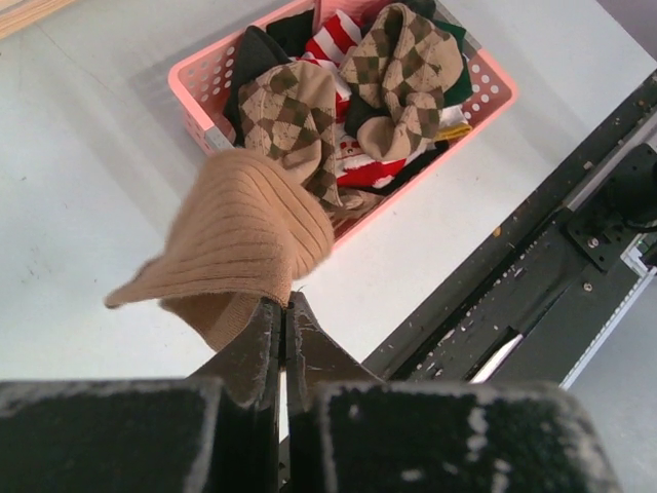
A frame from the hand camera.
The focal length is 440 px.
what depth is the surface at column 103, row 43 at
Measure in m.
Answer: About 0.440 m
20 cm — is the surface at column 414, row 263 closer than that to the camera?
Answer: No
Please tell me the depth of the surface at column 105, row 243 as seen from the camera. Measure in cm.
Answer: About 38.6 cm
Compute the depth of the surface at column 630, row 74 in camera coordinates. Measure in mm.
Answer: About 663 mm
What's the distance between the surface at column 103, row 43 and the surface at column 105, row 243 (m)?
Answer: About 0.219 m
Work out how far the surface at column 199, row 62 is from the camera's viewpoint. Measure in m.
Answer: About 0.376 m
